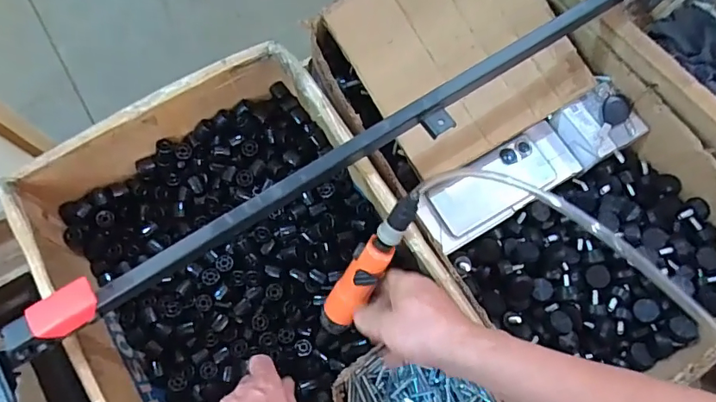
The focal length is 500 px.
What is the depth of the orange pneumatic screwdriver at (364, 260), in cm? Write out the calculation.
Edge pixels: (418, 188), (328, 331)
Actual size across the line of sight ~ 18.1 cm
Size in the image = sqrt((418 - 328)**2 + (331 - 188)**2) = 169 px
Distance = focal length * actual size / size in the image = 500 * 18.1 / 169 = 53.6 cm
